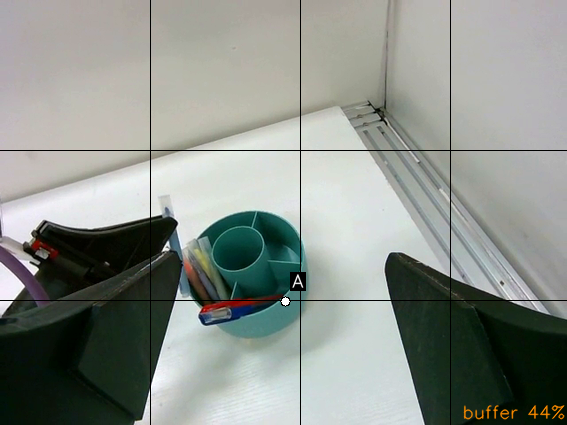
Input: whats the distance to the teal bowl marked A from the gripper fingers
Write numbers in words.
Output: two hundred fifty-one millimetres
